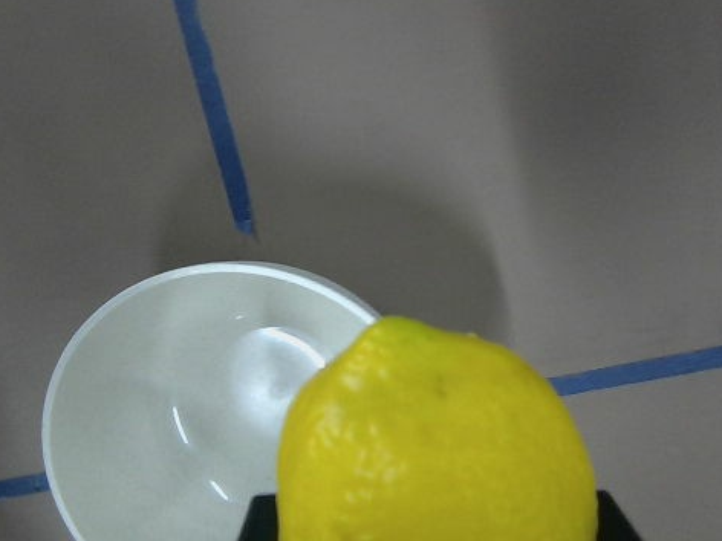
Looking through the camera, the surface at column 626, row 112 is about 28.3 centimetres away.
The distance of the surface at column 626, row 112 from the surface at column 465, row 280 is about 9.4 centimetres.
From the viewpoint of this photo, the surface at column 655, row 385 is 30.8 centimetres away.
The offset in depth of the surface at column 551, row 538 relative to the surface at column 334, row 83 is -17.0 centimetres.
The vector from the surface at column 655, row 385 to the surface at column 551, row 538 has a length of 21.0 centimetres.
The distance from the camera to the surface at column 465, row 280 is 30.6 centimetres.
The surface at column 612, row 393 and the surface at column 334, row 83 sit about 18.0 centimetres from each other.
